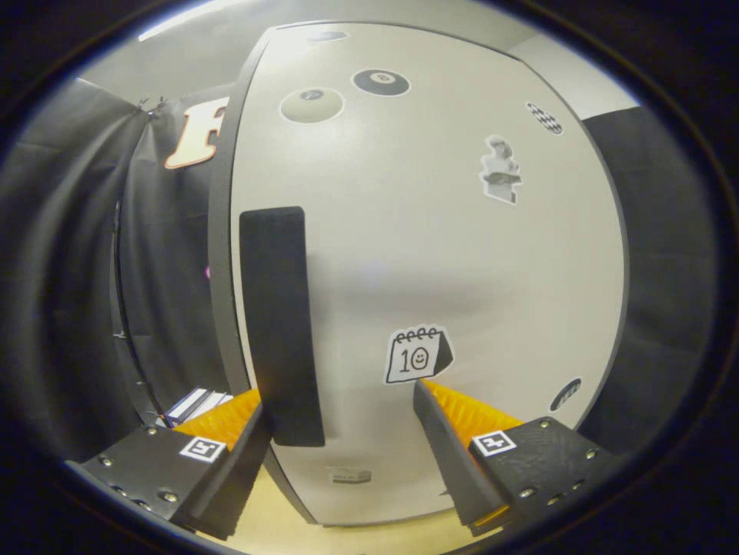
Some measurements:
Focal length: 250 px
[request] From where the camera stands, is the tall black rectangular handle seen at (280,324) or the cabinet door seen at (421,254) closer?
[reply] the tall black rectangular handle
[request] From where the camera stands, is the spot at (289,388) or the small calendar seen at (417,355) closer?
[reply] the spot at (289,388)
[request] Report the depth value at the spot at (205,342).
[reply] 57.5 cm
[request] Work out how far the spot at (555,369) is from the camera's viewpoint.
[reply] 16.1 cm
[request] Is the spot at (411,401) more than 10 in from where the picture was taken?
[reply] no
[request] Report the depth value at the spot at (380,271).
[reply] 13.6 cm
